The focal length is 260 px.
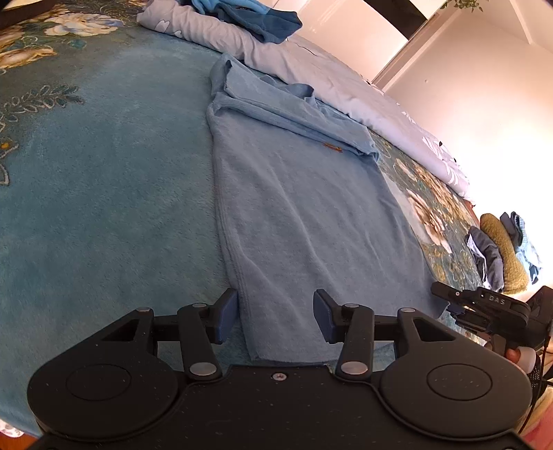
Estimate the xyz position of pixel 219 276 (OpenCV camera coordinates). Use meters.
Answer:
(-0.041, 0.030, 0.167)

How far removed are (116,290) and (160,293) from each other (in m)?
0.027

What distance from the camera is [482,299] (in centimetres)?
22.3

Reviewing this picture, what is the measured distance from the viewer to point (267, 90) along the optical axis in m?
0.363

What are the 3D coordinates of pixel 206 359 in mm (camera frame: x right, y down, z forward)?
(-21, 35, 63)

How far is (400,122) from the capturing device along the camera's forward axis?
803 mm

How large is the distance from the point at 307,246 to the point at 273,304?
7.2 centimetres

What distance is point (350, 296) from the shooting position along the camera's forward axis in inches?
8.25

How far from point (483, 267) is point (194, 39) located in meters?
0.878

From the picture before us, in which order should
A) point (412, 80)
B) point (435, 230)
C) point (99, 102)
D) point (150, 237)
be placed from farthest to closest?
point (412, 80), point (435, 230), point (99, 102), point (150, 237)

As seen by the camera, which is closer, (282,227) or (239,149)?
(282,227)

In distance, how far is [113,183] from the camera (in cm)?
15.7

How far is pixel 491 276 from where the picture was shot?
0.494 m

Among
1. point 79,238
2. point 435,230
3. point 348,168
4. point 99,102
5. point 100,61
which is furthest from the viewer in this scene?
point 435,230

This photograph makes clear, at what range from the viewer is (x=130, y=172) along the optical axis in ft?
0.560

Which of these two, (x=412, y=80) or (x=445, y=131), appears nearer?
(x=445, y=131)

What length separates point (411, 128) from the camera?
892 millimetres

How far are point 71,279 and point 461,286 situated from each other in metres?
0.563

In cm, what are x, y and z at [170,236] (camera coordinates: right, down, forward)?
(-7.5, 0.3, 16.3)

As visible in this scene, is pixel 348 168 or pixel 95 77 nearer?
pixel 95 77

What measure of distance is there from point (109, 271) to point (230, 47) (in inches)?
20.13

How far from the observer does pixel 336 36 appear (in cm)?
151.3

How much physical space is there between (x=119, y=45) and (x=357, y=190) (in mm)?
458
